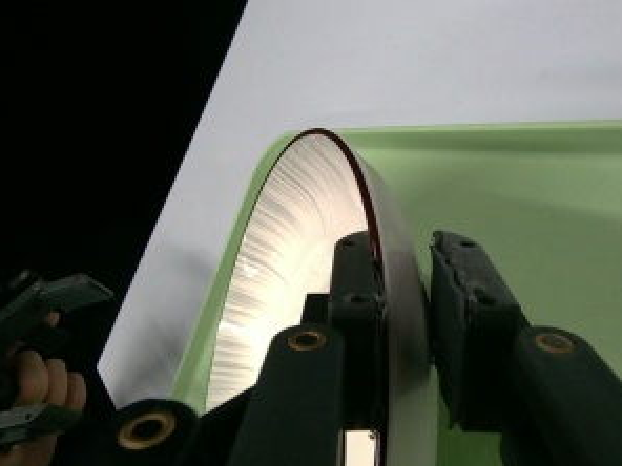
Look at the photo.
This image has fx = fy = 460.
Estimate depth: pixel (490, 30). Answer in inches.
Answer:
Somewhere near 8.3 inches.
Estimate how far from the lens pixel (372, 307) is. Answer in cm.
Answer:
Close to 7.6 centimetres.
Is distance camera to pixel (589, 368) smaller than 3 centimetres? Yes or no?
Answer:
No
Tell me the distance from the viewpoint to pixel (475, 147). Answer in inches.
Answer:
7.5 inches or so.
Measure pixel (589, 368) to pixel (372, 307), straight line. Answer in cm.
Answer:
~3.3 centimetres
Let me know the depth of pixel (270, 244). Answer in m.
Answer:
Pixel (270, 244) sits about 0.201 metres away.
